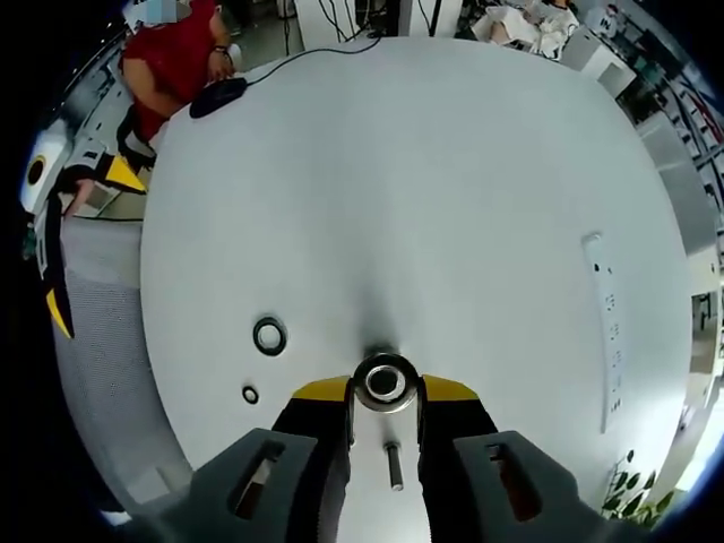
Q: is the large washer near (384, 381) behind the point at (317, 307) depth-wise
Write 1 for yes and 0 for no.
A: 0
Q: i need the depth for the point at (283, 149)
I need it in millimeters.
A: Estimated at 232 millimeters.
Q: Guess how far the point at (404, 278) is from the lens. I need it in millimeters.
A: Roughly 206 millimeters from the viewpoint.
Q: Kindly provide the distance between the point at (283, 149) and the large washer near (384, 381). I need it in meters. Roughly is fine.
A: Around 0.25 meters.
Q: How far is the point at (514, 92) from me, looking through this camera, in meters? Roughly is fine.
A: Around 0.25 meters.
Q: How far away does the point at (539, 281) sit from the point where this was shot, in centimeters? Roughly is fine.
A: Its depth is about 20 centimeters.
